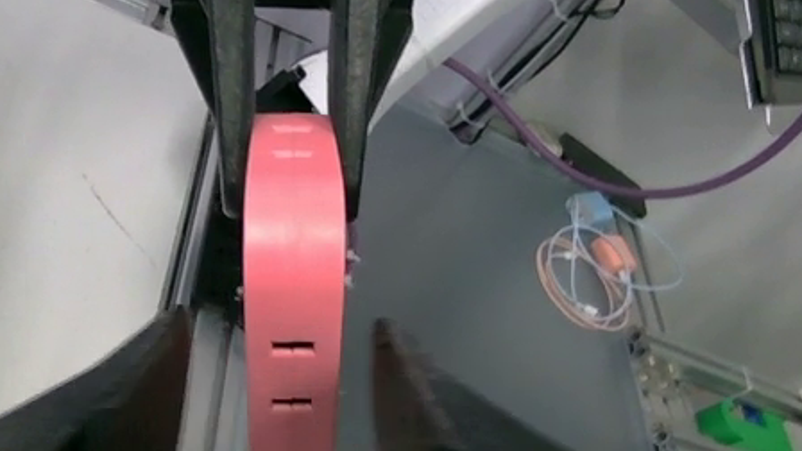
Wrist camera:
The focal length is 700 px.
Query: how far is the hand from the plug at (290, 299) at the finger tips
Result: Around 2.4 cm to the plug at (290, 299).
